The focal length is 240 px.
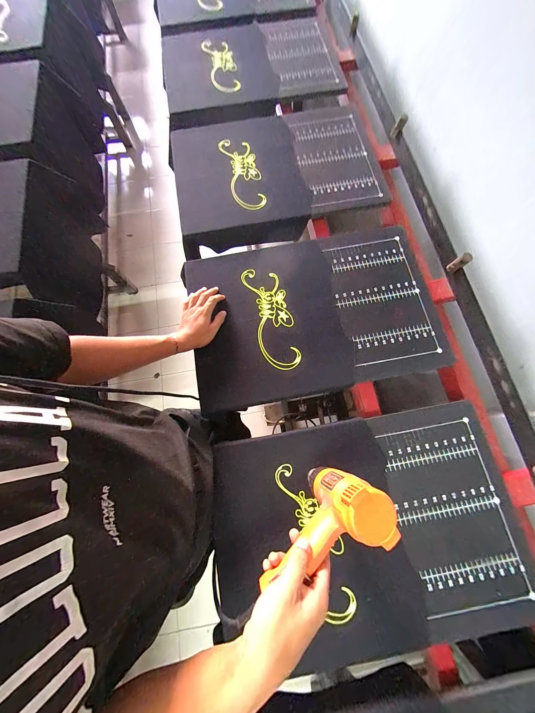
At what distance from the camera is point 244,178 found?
72.1cm

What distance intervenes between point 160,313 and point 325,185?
1389 mm

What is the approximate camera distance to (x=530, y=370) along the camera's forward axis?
1.896ft

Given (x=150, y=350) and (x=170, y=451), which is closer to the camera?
(x=170, y=451)

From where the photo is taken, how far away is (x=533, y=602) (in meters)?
0.444

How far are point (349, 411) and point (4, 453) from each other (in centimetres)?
56.6

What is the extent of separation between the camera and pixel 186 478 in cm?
35.6

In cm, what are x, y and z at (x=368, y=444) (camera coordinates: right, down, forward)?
(21.8, 18.9, 52.2)

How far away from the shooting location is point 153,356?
0.490m

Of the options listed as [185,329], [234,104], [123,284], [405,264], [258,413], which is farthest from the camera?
[123,284]

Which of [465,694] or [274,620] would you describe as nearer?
[274,620]

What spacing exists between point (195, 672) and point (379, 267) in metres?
0.773

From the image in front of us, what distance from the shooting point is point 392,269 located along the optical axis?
2.066 ft

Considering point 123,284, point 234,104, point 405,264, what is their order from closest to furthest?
point 405,264, point 234,104, point 123,284

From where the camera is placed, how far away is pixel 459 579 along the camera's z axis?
458 millimetres

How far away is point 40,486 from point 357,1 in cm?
160.5

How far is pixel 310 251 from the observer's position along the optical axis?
64.1cm

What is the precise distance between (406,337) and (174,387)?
1.343 metres

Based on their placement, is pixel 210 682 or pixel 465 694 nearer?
pixel 210 682

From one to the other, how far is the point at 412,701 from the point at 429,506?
323mm

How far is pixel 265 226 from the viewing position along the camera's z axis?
2.297 ft

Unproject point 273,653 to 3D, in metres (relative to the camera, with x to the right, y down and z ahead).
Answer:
(0.006, 0.279, 0.226)

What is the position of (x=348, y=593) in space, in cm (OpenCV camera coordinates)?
(15.5, 45.2, 46.0)
